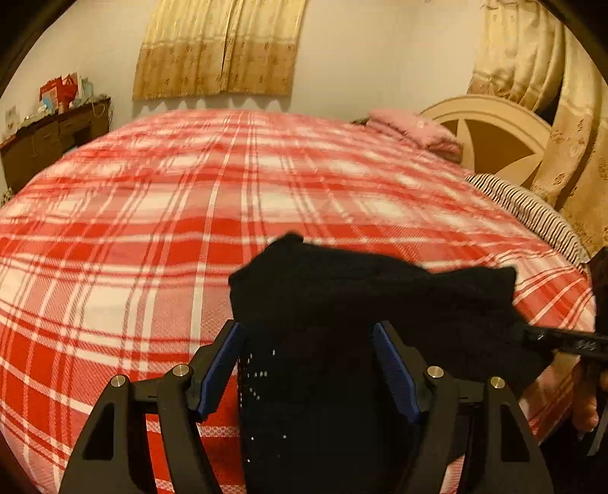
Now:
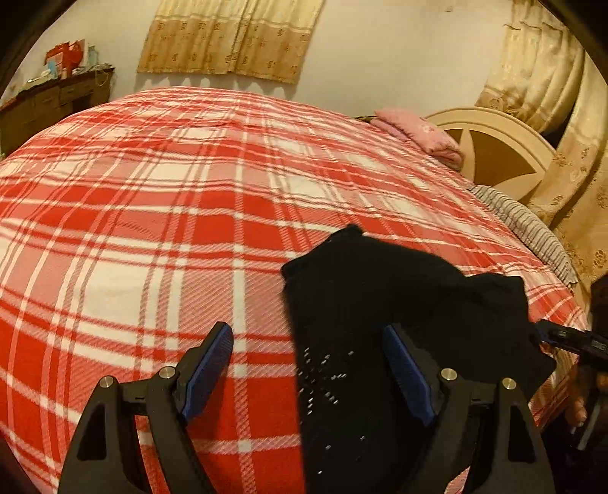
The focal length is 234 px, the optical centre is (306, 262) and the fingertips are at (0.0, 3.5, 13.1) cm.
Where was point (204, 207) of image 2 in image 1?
[178, 233]
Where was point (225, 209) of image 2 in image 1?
[195, 233]
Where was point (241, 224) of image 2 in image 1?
[207, 245]
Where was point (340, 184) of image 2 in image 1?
[315, 194]
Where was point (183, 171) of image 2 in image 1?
[165, 200]
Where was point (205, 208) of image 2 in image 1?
[179, 234]
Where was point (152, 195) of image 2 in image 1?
[138, 226]
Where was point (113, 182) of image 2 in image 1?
[107, 217]
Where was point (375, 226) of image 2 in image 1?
[344, 232]
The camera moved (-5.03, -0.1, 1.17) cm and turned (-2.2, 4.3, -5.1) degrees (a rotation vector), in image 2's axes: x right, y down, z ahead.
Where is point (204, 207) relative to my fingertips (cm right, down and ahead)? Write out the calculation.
In image 1: (178, 233)
Lens distortion: too large to triangulate
Depth ≈ 18.0 cm
Right of the camera ≈ -8.6 cm
Down from the camera ≈ -4.6 cm
From the fingertips = (right, down, depth) - fingertips = (-8.6, -4.6, 18.0) - (0.0, 3.5, 13.1) = (-8.6, -8.1, 4.9) cm
Would the fingertips close on that exact spot? no
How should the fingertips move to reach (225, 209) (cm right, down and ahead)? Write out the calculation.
In image 1: (195, 233)
Lens distortion: too large to triangulate
Depth ≈ 18.5 cm
Right of the camera ≈ -6.8 cm
Down from the camera ≈ -4.4 cm
From the fingertips = (right, down, depth) - fingertips = (-6.8, -4.4, 18.5) - (0.0, 3.5, 13.1) = (-6.8, -7.9, 5.4) cm
Would the fingertips close on that exact spot? no
